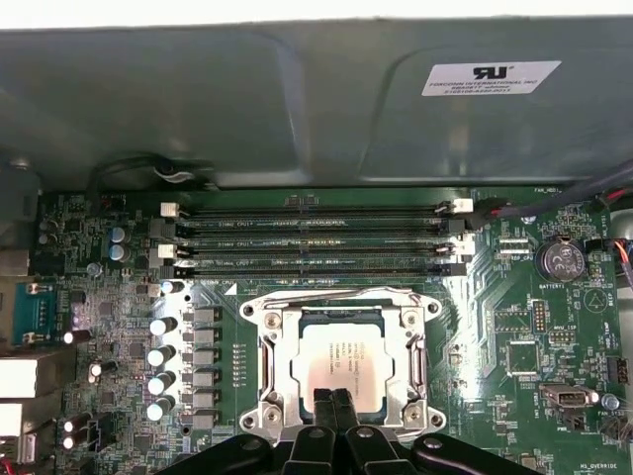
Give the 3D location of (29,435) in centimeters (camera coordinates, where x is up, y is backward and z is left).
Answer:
(-9.1, -18.2, 13.5)

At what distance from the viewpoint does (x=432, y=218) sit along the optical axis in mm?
201

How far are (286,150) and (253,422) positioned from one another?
0.439 ft

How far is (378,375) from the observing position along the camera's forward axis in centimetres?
18.9

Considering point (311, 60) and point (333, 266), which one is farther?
point (333, 266)

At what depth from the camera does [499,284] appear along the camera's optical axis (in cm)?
20.0

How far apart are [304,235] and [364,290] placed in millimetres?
42

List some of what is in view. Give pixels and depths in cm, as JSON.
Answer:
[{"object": "cpu cover", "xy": [272, 327], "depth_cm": 19.3}]

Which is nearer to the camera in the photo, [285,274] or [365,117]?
[365,117]

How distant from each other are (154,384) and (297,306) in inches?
3.11

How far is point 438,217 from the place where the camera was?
20.0 centimetres

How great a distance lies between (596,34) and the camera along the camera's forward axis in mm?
82

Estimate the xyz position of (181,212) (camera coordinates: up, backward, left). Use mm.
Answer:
(15, -195, 68)

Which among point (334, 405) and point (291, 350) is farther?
point (291, 350)

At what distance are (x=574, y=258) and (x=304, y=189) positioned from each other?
14.1cm

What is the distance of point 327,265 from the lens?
0.659ft

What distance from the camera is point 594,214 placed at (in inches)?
8.00

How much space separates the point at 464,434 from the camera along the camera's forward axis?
0.634ft
